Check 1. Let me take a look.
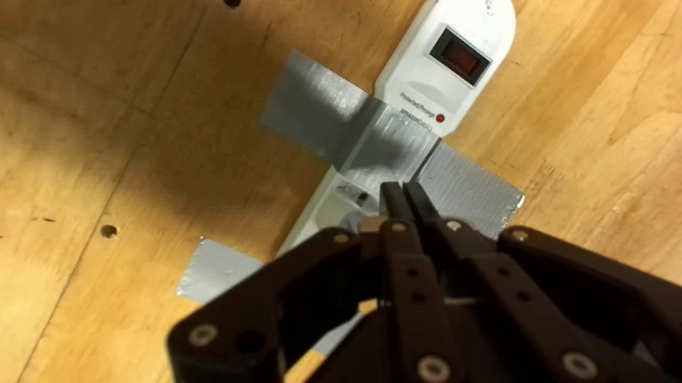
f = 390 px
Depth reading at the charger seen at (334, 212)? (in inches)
9.3 inches

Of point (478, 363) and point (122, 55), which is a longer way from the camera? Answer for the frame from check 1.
point (122, 55)

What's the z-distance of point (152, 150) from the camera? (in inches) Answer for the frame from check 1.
9.3 inches

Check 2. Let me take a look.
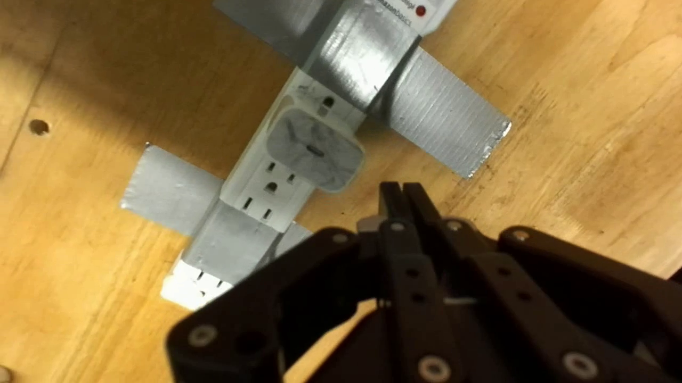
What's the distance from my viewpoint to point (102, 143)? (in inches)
9.0 inches

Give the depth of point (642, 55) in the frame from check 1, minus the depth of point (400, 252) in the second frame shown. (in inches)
6.0 inches

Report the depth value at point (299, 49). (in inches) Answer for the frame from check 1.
9.1 inches

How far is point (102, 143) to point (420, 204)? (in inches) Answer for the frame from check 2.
7.6 inches

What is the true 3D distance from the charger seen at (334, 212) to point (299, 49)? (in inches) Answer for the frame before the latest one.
3.9 inches

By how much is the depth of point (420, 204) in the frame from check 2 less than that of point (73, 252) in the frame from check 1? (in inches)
4.2 inches

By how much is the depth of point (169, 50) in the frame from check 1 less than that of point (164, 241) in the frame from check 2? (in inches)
1.5 inches

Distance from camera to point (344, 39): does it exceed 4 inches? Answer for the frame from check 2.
yes

